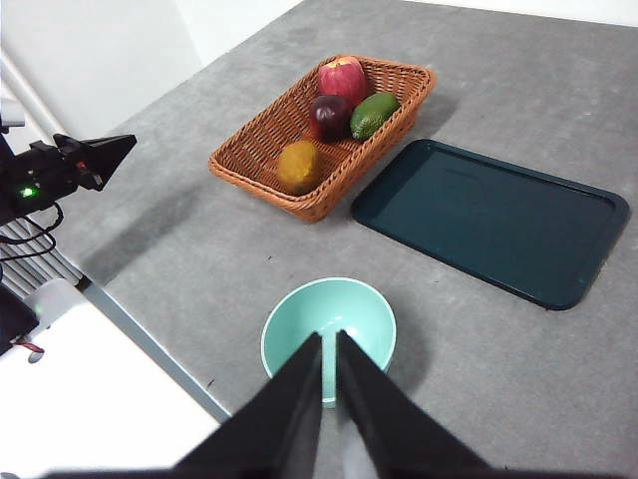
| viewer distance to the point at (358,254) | 51 centimetres. |
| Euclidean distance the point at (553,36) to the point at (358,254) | 51 centimetres. |
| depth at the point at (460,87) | 68 centimetres. |
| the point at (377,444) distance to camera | 7 centimetres. |
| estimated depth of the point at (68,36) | 123 centimetres. |
